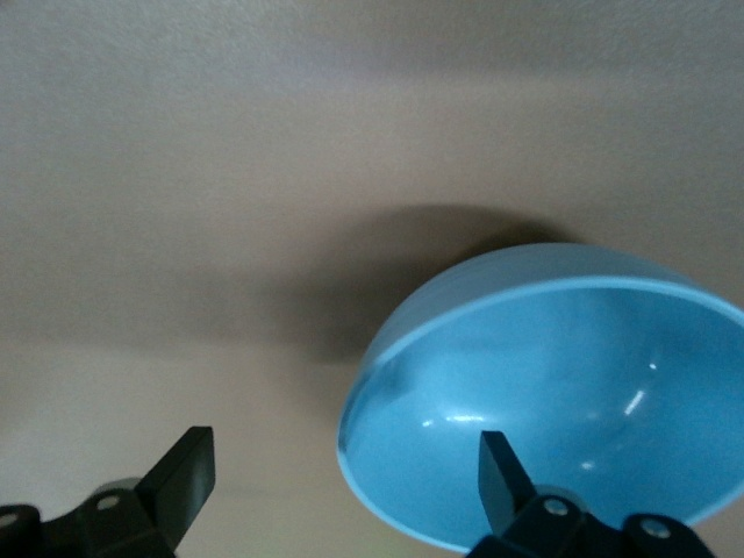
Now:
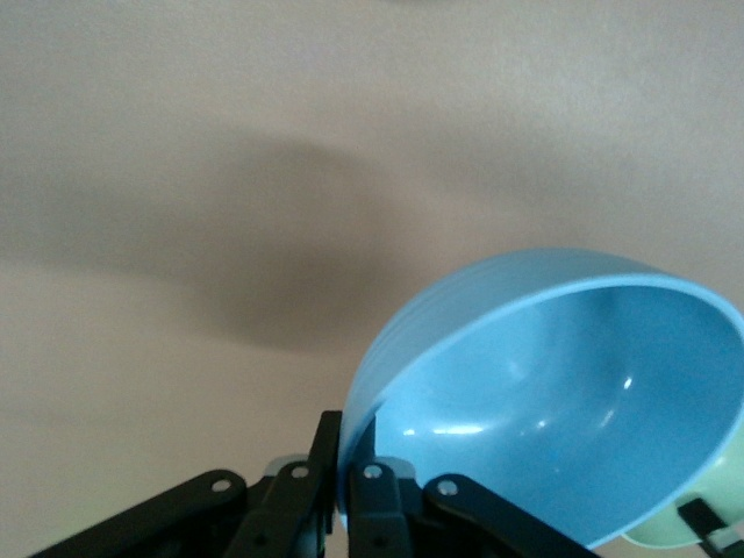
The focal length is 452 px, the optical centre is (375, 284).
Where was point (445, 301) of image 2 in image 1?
moved
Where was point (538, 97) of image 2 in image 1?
out of view
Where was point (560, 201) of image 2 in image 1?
out of view
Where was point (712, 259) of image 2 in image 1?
out of view
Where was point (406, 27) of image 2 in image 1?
out of view
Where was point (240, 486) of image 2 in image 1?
on the gripper
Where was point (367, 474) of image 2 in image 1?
on the gripper
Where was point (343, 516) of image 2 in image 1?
on the gripper
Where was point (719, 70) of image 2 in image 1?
out of view
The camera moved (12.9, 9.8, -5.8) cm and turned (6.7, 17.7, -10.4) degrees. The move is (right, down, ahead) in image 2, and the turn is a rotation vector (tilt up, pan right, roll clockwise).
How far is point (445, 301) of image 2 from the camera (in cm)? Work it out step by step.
Match in image 1: it moved, so can't triangulate
Depth by eye ≈ 12.6 cm
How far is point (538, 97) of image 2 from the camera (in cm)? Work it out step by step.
Match in image 1: out of view, so can't triangulate
Depth by eye ≈ 24.9 cm
